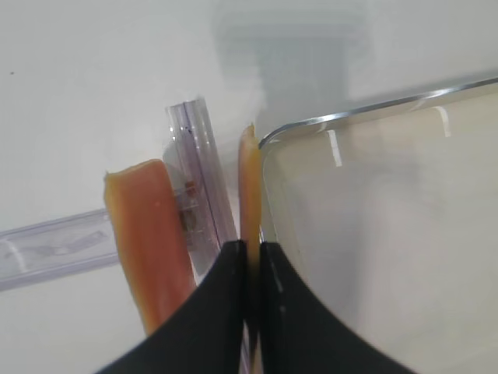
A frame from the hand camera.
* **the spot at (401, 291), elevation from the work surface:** 0.0 cm
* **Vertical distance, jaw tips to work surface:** 11.0 cm
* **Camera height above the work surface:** 22.3 cm
